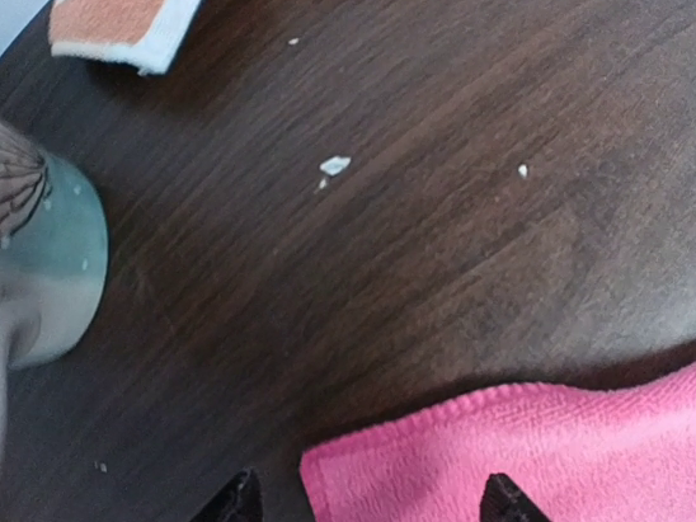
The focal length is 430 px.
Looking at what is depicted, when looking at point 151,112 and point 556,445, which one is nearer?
point 556,445

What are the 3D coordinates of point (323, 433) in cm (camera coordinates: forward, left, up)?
(11.4, 0.7, -4.9)

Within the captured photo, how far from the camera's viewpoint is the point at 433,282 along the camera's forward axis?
116 millimetres

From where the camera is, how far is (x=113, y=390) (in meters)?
0.122

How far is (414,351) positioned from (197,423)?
0.226ft

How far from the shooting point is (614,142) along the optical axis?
0.114 metres

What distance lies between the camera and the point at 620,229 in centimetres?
11.1

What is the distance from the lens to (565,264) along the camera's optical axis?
11.2 cm

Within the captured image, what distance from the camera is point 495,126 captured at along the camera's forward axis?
0.390 ft

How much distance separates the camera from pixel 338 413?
11.4cm

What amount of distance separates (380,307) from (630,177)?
0.292 feet

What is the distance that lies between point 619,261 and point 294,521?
12.6 cm

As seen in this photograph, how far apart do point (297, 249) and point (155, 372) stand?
0.059 meters

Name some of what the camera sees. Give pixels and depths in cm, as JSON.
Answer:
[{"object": "pale glazed mug", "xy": [38, 276], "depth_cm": 9.2}]

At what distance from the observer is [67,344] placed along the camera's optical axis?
119mm

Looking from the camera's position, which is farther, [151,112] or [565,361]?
[151,112]

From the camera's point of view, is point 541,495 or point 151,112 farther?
point 151,112

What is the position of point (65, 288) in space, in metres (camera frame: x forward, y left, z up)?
(0.105, 0.081, -0.007)
